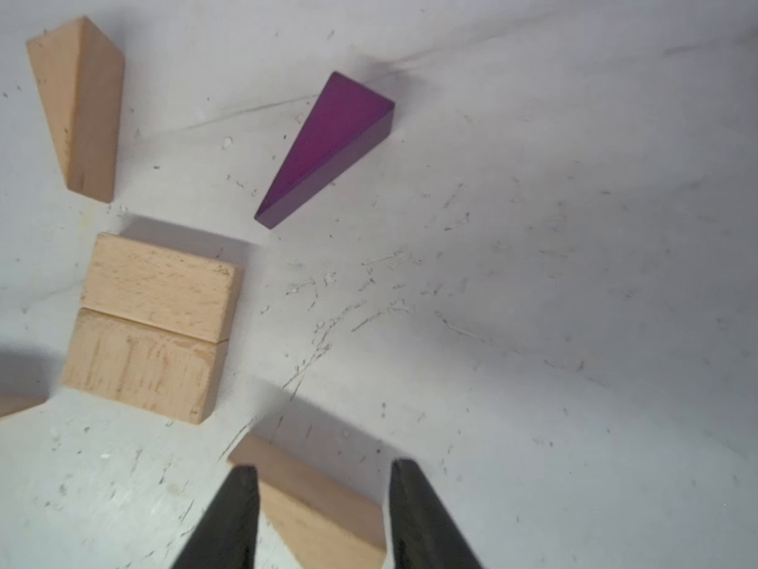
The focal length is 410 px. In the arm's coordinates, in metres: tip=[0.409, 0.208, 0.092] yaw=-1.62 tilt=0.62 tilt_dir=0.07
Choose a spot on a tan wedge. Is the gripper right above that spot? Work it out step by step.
Tan wedge: at (325, 521)
Where the gripper would land: (339, 412)
Gap right in the picture ≈ -0.004 m
Gap up in the picture ≈ -0.027 m
Picture right, in the arm's axes = (cos(yaw), sin(yaw)) = (cos(-1.62), sin(-1.62)) = (-0.049, -0.999)
Picture up, in the arm's axes = (-sin(yaw), cos(yaw)) = (0.999, -0.049)
Move = gap right × picture right + gap up × picture up = -0.004 × (-0.049, -0.999) + (-0.027) × (0.999, -0.049) = (-0.027, 0.005) m
Target = tip + move = (0.409, 0.208) + (-0.027, 0.005) = (0.382, 0.213) m
Distance to move = √((-0.027)² + 0.005²) = 0.027 m
Lined up (within 0.02 m)? 0.027 ≥ 0.02, so no
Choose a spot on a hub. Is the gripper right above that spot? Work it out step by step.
Hub: at (152, 322)
Where the gripper would land: (339, 412)
Gap right in the picture ≈ -0.076 m
Gap up in the picture ≈ 0.034 m
Picture right, in the arm's axes = (cos(yaw), sin(yaw)) = (cos(-1.62), sin(-1.62)) = (-0.049, -0.999)
Picture up, in the arm's axes = (-sin(yaw), cos(yaw)) = (0.999, -0.049)
Move = gap right × picture right + gap up × picture up = -0.076 × (-0.049, -0.999) + 0.034 × (0.999, -0.049) = (0.038, 0.074) m
Target = tip + move = (0.409, 0.208) + (0.038, 0.074) = (0.447, 0.282) m
Distance to move = √(0.038² + 0.074²) = 0.083 m
Lined up (within 0.02 m)? 0.083 ≥ 0.02, so no
